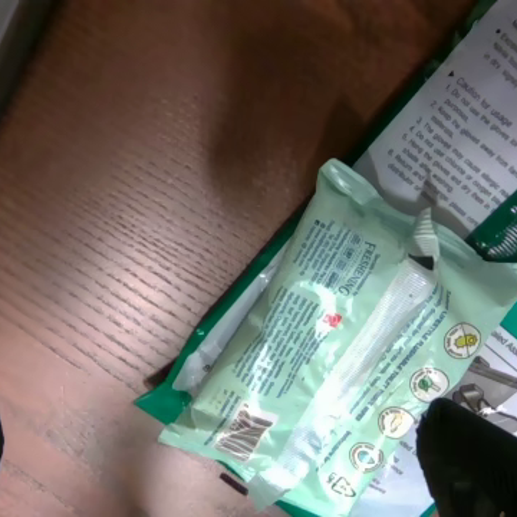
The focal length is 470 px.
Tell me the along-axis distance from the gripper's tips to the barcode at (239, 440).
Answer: 6.0 cm
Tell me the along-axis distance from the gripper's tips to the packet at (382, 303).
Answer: 6.6 cm
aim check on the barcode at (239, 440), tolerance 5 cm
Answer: No
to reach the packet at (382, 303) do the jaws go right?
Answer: Yes
